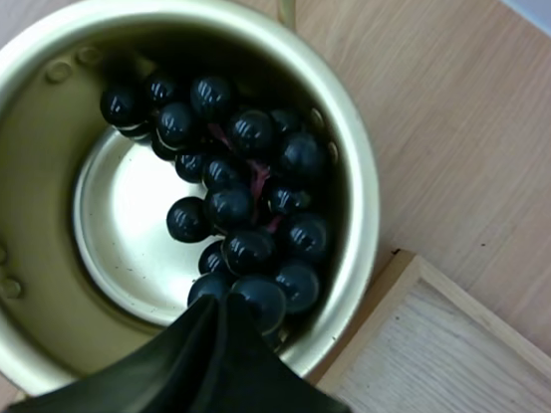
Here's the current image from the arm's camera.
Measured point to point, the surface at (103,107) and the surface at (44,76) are 2.8 cm apart.
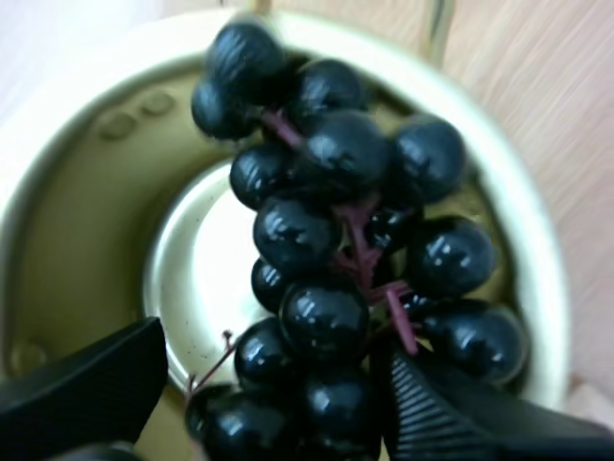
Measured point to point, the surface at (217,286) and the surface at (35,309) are 6.8 cm apart.
